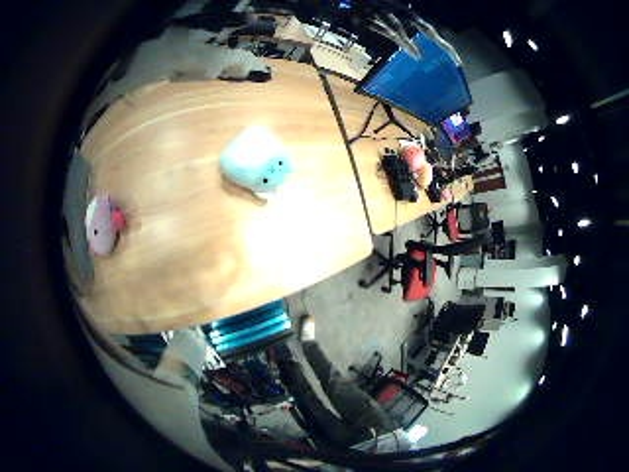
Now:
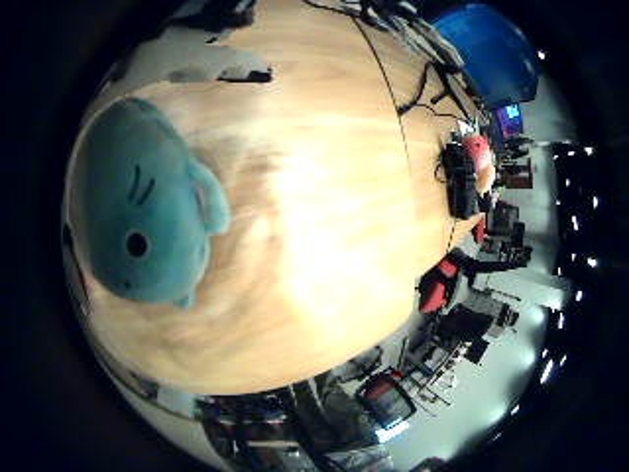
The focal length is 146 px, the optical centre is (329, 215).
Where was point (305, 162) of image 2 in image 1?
[308, 163]
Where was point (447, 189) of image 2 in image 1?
[388, 182]
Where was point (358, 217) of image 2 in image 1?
[329, 183]
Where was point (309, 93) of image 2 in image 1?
[308, 139]
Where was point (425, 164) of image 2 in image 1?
[369, 168]
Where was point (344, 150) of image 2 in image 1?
[322, 159]
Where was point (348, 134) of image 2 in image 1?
[323, 154]
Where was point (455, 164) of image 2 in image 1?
[388, 165]
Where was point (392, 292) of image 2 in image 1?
[352, 224]
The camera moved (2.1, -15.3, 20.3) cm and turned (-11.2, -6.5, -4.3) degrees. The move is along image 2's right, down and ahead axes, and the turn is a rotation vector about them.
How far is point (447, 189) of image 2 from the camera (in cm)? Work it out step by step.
Same point in image 1: (388, 182)
Lens distortion: too large to triangulate
Depth ≈ 30.8 cm
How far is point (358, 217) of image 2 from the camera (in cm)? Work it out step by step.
Same point in image 1: (329, 183)
Lens distortion: small
With the camera's turn undone = (329, 183) rotated by (11.2, 6.5, 4.3) degrees = (350, 152)
Shift in y = 152 - 217 = -65 px
Pixels from centre = 152 - 215 = -63 px
Depth = (focal length * move down - pixels from centre * move ahead) / shift = (146 * (-15.3) - (-63) * 20.3) / (-65) = (-2233.8 - (-1278.9)) / (-65) = -954.9 / (-65) = 14.7 cm
